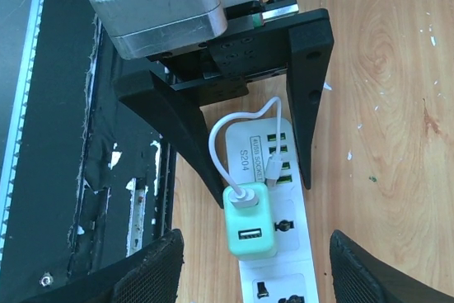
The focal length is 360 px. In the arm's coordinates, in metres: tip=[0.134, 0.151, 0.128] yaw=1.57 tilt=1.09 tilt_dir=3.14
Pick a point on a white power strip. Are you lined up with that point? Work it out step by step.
White power strip: pixel (278, 279)
Spot straight below the gripper: (257, 246)
Gap right in the picture ~ 0.013 m
Gap up in the picture ~ -0.018 m
Picture right, in the arm's axes = (cos(yaw), sin(yaw)) = (cos(1.57), sin(1.57)) = (0.001, 1.000)
Picture up, in the arm's axes = (-sin(yaw), cos(yaw)) = (-1.000, 0.001)
Move = gap right * picture right + gap up * picture up = 0.013 * (0.001, 1.000) + (-0.018) * (-1.000, 0.001) = (0.018, 0.013) m
Target = tip + move = (0.134, 0.151) + (0.018, 0.013) = (0.152, 0.164) m
Distance to move = sqrt(0.018**2 + 0.013**2) = 0.022 m
Lined up (within 0.02 m)? 0.022 >= 0.02, so no
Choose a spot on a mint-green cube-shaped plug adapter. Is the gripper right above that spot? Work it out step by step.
Mint-green cube-shaped plug adapter: pixel (247, 220)
Spot straight below the gripper: (257, 246)
Gap right in the picture ~ -0.006 m
Gap up in the picture ~ 0.014 m
Picture right, in the arm's axes = (cos(yaw), sin(yaw)) = (cos(1.57), sin(1.57)) = (0.001, 1.000)
Picture up, in the arm's axes = (-sin(yaw), cos(yaw)) = (-1.000, 0.001)
Move = gap right * picture right + gap up * picture up = -0.006 * (0.001, 1.000) + 0.014 * (-1.000, 0.001) = (-0.014, -0.006) m
Target = tip + move = (0.134, 0.151) + (-0.014, -0.006) = (0.120, 0.145) m
Distance to move = sqrt((-0.014)**2 + (-0.006)**2) = 0.015 m
Lined up (within 0.02 m)? 0.015 < 0.02, so yes
